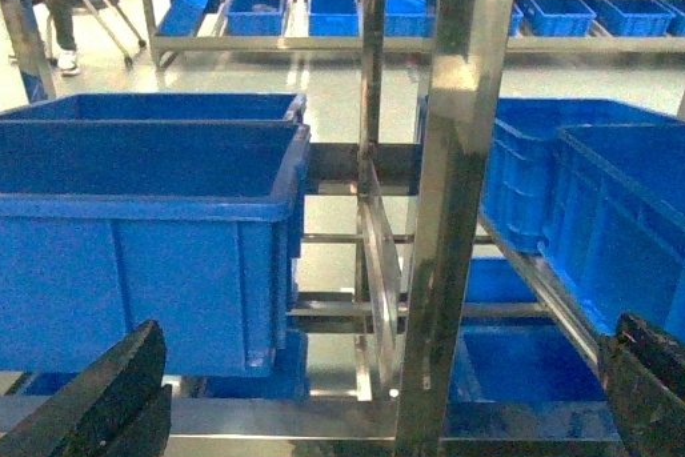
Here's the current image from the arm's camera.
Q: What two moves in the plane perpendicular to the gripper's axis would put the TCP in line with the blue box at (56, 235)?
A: 9.3 in to the left, 6.7 in down
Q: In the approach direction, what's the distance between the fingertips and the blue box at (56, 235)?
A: 11.2 in
